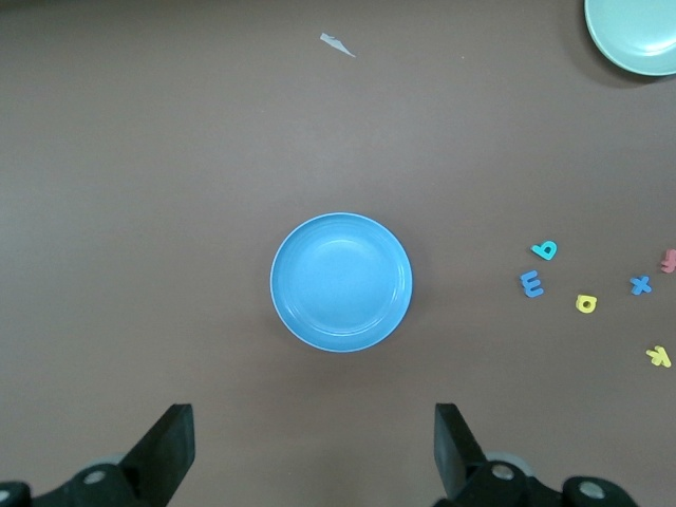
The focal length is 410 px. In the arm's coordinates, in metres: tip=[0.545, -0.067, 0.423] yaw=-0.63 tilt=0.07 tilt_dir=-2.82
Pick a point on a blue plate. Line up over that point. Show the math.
Blue plate: pixel (341, 277)
Going straight down, the gripper lands at: (346, 258)
Gap right in the picture ≈ -0.007 m
Gap up in the picture ≈ -0.026 m
Picture right, in the arm's axes = (cos(yaw), sin(yaw)) = (cos(-0.63), sin(-0.63)) = (0.808, -0.589)
Picture up, in the arm's axes = (-sin(yaw), cos(yaw)) = (0.589, 0.808)
Move = gap right × picture right + gap up × picture up = -0.007 × (0.808, -0.589) + (-0.026) × (0.589, 0.808) = (-0.021, -0.017) m
Target = tip + move = (0.545, -0.067) + (-0.021, -0.017) = (0.524, -0.084) m
Distance to move = √((-0.021)² + (-0.017)²) = 0.027 m
Already lined up (within 0.02 m)? 0.027 ≥ 0.02, so no
